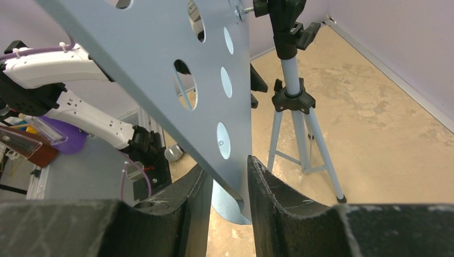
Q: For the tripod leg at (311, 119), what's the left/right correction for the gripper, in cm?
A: 12.4 to the right
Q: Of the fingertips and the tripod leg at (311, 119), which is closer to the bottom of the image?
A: the fingertips
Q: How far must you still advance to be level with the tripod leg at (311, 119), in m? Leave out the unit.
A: 0.174
